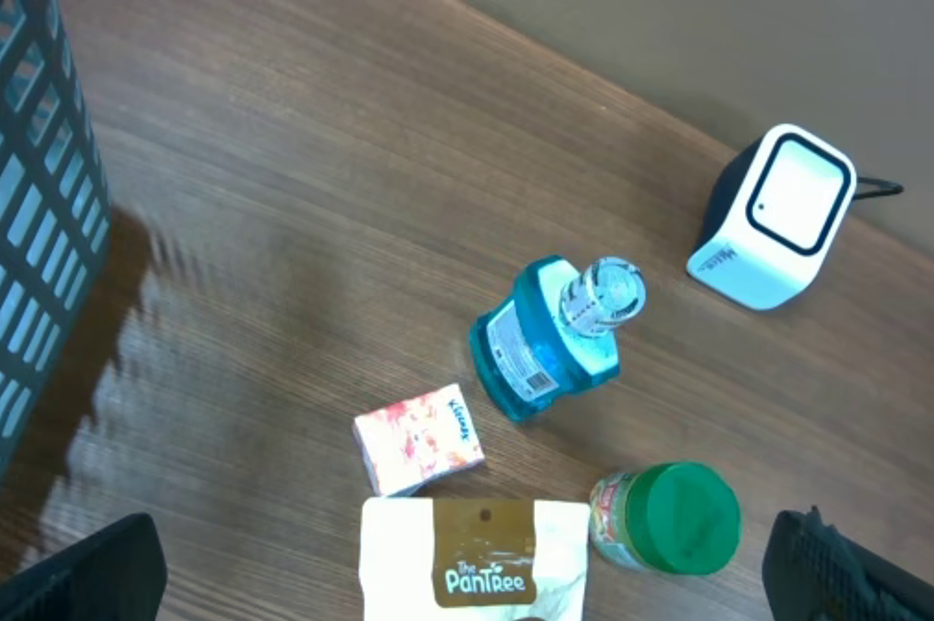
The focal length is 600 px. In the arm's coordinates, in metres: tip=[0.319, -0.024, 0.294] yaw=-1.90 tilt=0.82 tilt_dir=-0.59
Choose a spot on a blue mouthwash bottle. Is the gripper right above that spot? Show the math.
Blue mouthwash bottle: at (542, 340)
Spot straight below the gripper: (333, 538)
Offset right in the picture ~ 0.094 m
Offset up in the picture ~ 0.101 m
Picture right, in the arm's axes = (cos(yaw), sin(yaw)) = (cos(-1.90), sin(-1.90)) = (-0.323, -0.946)
Picture up, in the arm's axes = (-sin(yaw), cos(yaw)) = (0.946, -0.323)
Move = offset right * picture right + offset up * picture up = 0.094 * (-0.323, -0.946) + 0.101 * (0.946, -0.323) = (0.065, -0.122) m
New position = tip + move = (0.319, -0.024) + (0.065, -0.122) = (0.384, -0.146) m
Distance to move = sqrt(0.065**2 + (-0.122)**2) = 0.138 m
Lined up (within 0.02 m)? 0.138 >= 0.02, so no
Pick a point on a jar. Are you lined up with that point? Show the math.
Jar: at (664, 518)
Spot straight below the gripper: (333, 538)
Offset right in the picture ~ 0.184 m
Offset up in the picture ~ 0.012 m
Picture right, in the arm's axes = (cos(yaw), sin(yaw)) = (cos(-1.90), sin(-1.90)) = (-0.323, -0.946)
Picture up, in the arm's axes = (-sin(yaw), cos(yaw)) = (0.946, -0.323)
Move = offset right * picture right + offset up * picture up = 0.184 * (-0.323, -0.946) + 0.012 * (0.946, -0.323) = (-0.048, -0.178) m
New position = tip + move = (0.319, -0.024) + (-0.048, -0.178) = (0.271, -0.202) m
Distance to move = sqrt((-0.048)**2 + (-0.178)**2) = 0.184 m
Lined up (within 0.02 m)? 0.184 >= 0.02, so no
